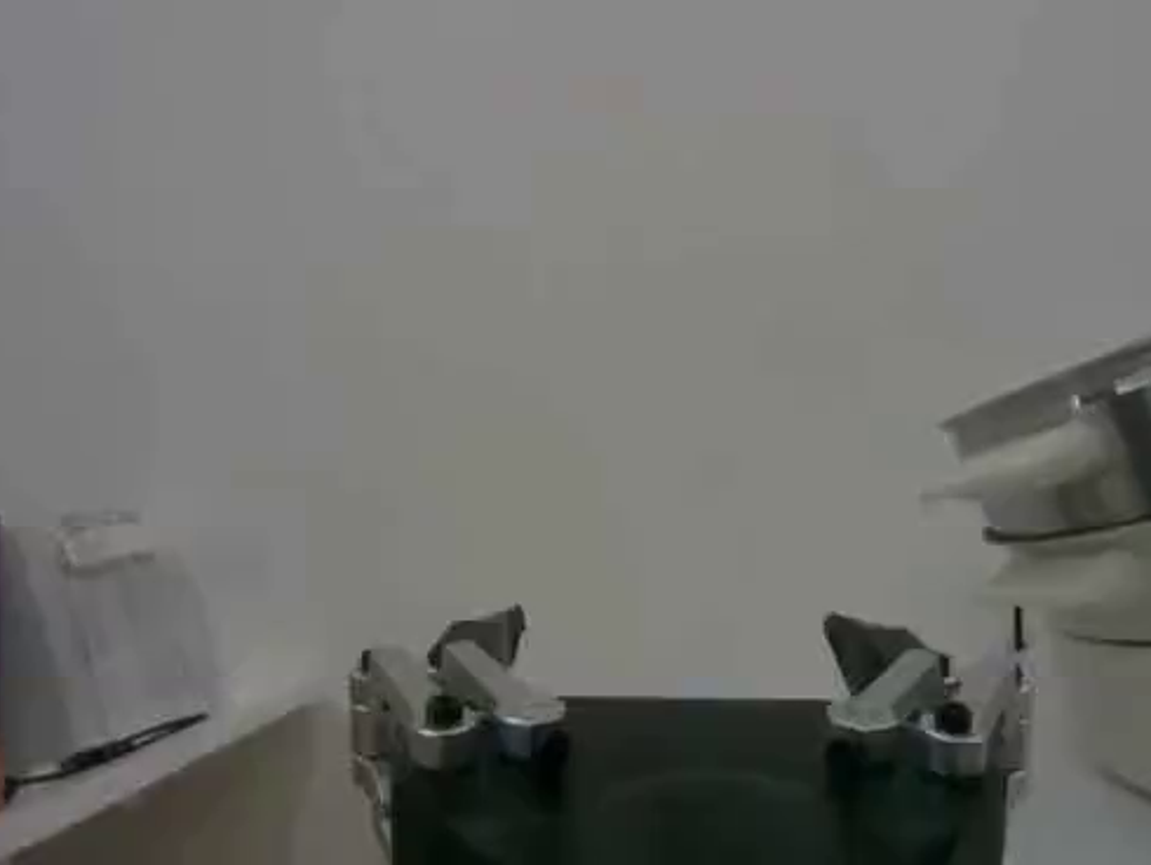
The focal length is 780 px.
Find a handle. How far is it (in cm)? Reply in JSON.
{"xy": [1053, 457], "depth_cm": 36.1}
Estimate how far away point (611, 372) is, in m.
0.69
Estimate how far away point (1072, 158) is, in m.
0.75
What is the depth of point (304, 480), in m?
0.69
